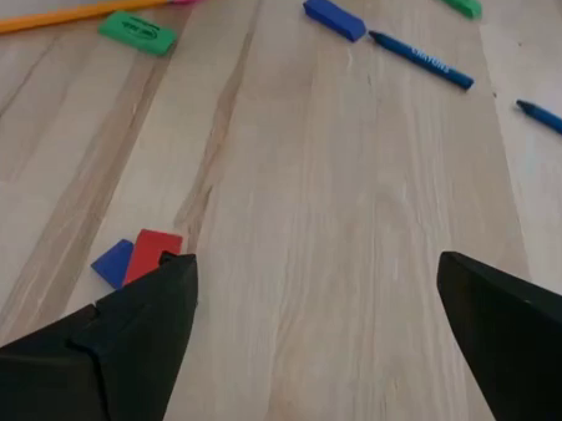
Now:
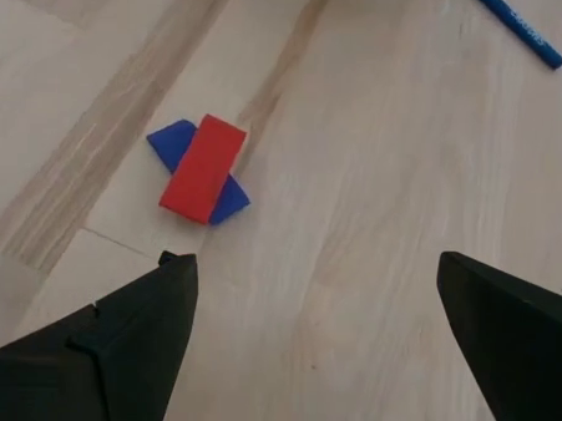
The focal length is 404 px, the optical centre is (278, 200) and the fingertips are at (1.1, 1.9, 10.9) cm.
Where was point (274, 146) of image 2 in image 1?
[214, 238]
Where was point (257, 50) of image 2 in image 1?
[181, 153]
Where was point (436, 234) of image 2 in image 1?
[389, 280]
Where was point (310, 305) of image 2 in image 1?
[279, 386]
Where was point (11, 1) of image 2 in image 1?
out of view
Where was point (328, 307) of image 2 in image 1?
[297, 380]
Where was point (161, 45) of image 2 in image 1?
[90, 175]
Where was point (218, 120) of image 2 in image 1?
[154, 232]
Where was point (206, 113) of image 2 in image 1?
[141, 229]
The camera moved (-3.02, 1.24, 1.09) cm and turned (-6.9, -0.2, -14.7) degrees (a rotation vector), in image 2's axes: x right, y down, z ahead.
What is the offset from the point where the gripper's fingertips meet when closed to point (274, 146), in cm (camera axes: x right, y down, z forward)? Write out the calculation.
In image 1: (214, 238)
Lens distortion: small
Corrected for the turn = (214, 238) rotated by (6.9, 0.2, 14.7) degrees = (214, 173)
Parallax in x = 214 − 274 = -60 px
Pixels from centre = 214 − 278 = -64 px
Depth = (focal length × move right − pixels from centre × move ahead) ÷ parallax = (404 × (-3.02) − (-64) × 1.09) ÷ (-60) = (-1220.08 − (-69.76)) ÷ (-60) = -1150.32 ÷ (-60) = 19.2 cm
Right of the camera = (x − centre x) × depth ÷ focal length = (274 − 278) × 19.2 ÷ 404 = -0.2 cm
Down from the camera = (y − centre y) × depth ÷ focal length = (146 − 200) × 19.2 ÷ 404 = -2.6 cm
Offset = (right, down, depth) − fingertips = (-0.2, -2.6, 19.2) − (1.1, 1.9, 10.9) = (-1.3, -4.5, 8.3) cm
Would closing now pinch that exact spot? no
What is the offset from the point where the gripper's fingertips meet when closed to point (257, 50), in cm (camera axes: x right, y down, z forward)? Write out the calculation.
In image 1: (181, 153)
Lens distortion: small
Corrected for the turn = (181, 153) rotated by (6.9, 0.2, 14.7) degrees = (202, 80)
Parallax in x = 202 − 257 = -55 px
Pixels from centre = 202 − 278 = -76 px
Depth = (focal length × move right − pixels from centre × move ahead) ÷ parallax = (404 × (-3.02) − (-76) × 1.09) ÷ (-55) = (-1220.08 − (-82.84)) ÷ (-55) = -1137.24 ÷ (-55) = 20.7 cm
Right of the camera = (x − centre x) × depth ÷ focal length = (257 − 278) × 20.7 ÷ 404 = -1.1 cm
Down from the camera = (y − centre y) × depth ÷ focal length = (50 − 200) × 20.7 ÷ 404 = -7.7 cm
Offset = (right, down, depth) − fingertips = (-1.1, -7.7, 20.7) − (1.1, 1.9, 10.9) = (-2.2, -9.6, 9.8) cm
Would closing now pinch that exact spot? no
